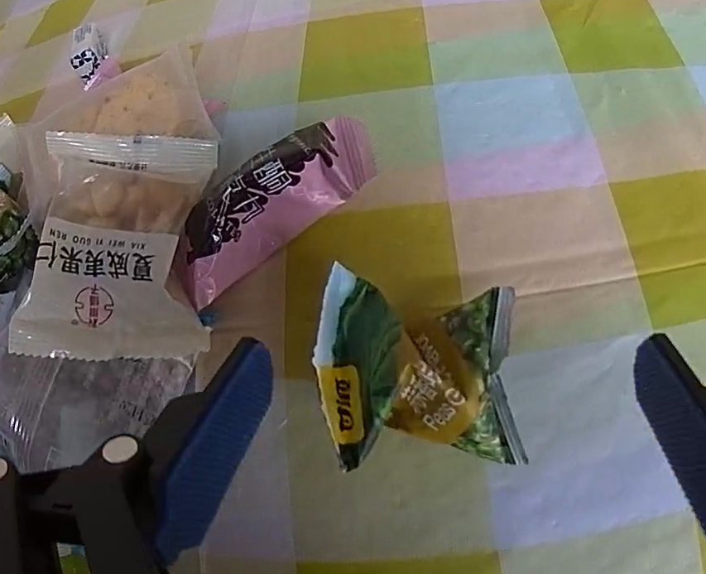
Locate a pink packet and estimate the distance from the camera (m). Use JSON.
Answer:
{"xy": [275, 209], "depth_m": 0.161}

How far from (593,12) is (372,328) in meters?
0.186

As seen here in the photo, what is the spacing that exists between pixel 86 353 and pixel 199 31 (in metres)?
0.186

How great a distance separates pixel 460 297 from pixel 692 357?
0.077m

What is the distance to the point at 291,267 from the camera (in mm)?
173

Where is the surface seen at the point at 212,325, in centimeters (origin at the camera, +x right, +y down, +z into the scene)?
(-4.8, 1.4, 17.0)

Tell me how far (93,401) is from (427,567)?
10.4 cm

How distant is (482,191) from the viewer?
170 mm

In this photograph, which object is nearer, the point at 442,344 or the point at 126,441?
the point at 126,441

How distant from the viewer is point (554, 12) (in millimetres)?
200

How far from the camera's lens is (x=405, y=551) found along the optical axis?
0.429ft

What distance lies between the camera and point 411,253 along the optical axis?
6.55 inches

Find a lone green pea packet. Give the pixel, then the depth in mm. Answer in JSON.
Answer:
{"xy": [423, 374], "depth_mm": 118}

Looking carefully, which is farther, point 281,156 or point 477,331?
point 281,156

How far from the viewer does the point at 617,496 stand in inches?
4.82

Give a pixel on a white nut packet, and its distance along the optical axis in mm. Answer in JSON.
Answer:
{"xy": [109, 260], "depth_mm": 147}

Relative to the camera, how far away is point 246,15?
240mm

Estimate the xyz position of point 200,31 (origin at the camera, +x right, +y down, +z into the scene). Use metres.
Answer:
(-0.088, -0.131, 0.242)

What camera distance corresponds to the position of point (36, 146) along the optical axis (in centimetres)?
17.1

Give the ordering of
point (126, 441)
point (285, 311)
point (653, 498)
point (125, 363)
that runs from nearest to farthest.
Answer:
point (126, 441) < point (653, 498) < point (125, 363) < point (285, 311)
